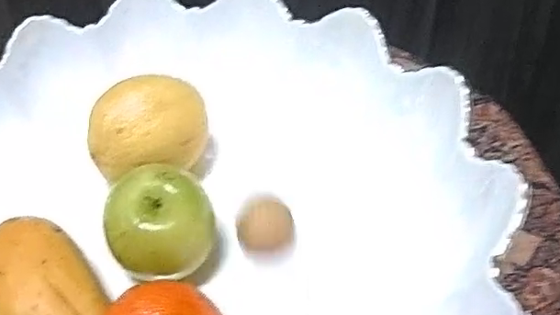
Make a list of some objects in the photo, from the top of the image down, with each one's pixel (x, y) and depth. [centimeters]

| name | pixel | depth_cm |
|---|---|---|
| green apple | [159, 220] | 20.7 |
| small brown ball | [264, 224] | 24.0 |

